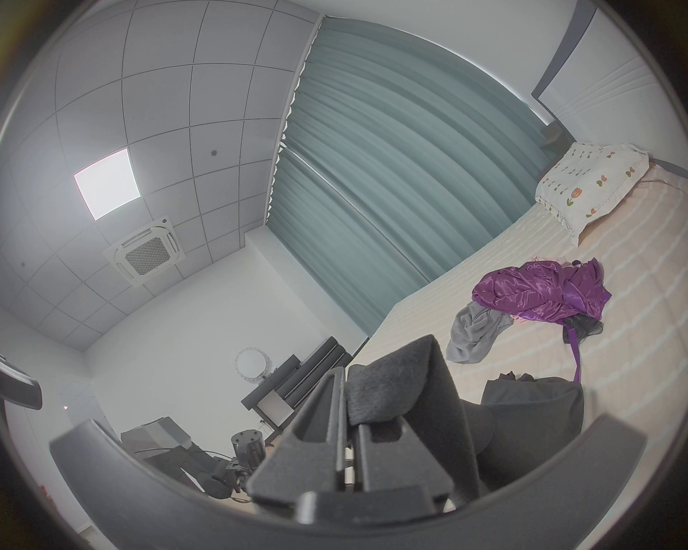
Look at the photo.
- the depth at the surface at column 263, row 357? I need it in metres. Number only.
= 2.651
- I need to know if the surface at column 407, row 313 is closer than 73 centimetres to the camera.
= no
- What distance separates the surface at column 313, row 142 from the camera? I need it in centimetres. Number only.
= 185.4
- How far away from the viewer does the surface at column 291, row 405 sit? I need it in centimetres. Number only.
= 219.8
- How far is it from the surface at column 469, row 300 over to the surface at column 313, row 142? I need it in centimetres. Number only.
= 219.4
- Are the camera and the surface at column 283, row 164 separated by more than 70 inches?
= yes
